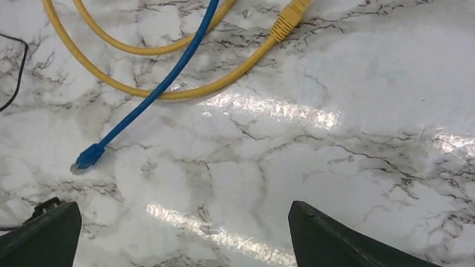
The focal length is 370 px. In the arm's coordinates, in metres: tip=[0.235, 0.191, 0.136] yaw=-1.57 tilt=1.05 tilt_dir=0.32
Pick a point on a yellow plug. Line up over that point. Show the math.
Yellow plug: pixel (291, 15)
Spot straight below the gripper: (273, 204)
Offset right in the picture ≈ 0.022 m
Offset up in the picture ≈ 0.121 m
Picture right, in the arm's axes = (cos(yaw), sin(yaw)) = (cos(-1.57), sin(-1.57)) = (0.001, -1.000)
Picture up, in the arm's axes = (-sin(yaw), cos(yaw)) = (1.000, 0.001)
Move = offset right × picture right + offset up × picture up = 0.022 × (0.001, -1.000) + 0.121 × (1.000, 0.001) = (0.121, -0.022) m
Goal = tip + move = (0.235, 0.191) + (0.121, -0.022) = (0.356, 0.169) m
Length of the move = √(0.121² + (-0.022)²) = 0.123 m
Lined up to begin with (within 0.02 m)? 0.123 ≥ 0.02, so no
